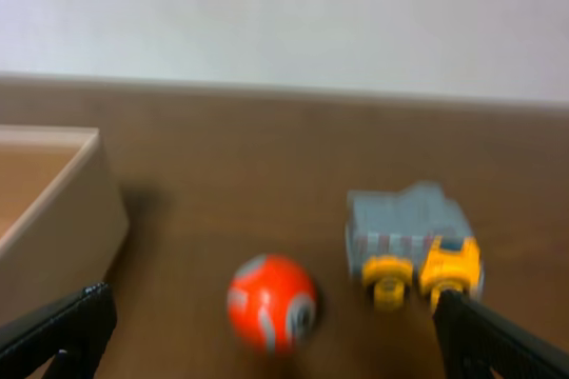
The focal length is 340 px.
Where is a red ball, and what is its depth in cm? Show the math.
Position in the image: (271, 293)
Edges: (271, 255), (271, 351)
Apparent size = 351 - 255 = 96 px
Real size: about 5.8 cm
Depth = focal length * real size / apparent size = 340 * 5.8 / 96 = 20.5 cm
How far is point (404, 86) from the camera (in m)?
0.555
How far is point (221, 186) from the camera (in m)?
0.371
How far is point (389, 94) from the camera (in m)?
0.566
